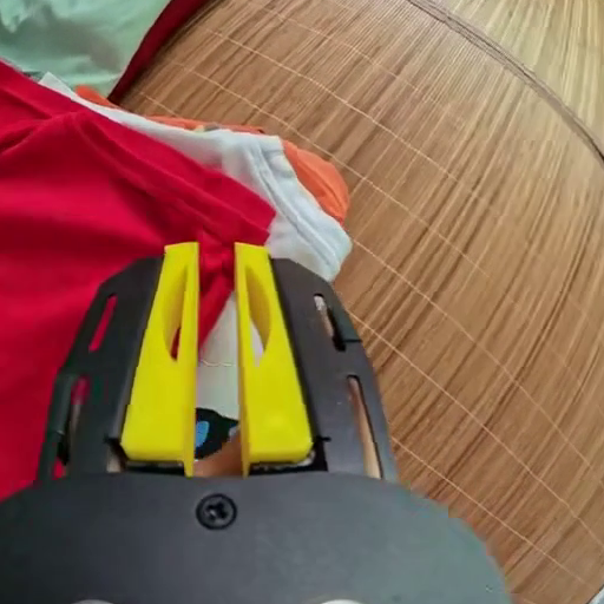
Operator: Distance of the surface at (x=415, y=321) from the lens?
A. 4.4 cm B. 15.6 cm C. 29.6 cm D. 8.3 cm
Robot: C
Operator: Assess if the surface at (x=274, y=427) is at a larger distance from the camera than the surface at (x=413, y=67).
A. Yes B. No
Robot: B
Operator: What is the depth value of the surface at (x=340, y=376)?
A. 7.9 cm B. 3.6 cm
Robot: A
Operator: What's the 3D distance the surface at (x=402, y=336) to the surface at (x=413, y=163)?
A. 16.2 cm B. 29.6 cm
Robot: A
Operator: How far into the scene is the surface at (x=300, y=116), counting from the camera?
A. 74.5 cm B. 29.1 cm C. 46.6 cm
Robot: B
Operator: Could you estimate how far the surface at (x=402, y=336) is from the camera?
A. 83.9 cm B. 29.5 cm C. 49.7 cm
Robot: B
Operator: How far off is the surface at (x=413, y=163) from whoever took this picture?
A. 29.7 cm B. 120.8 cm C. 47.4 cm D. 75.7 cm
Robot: A
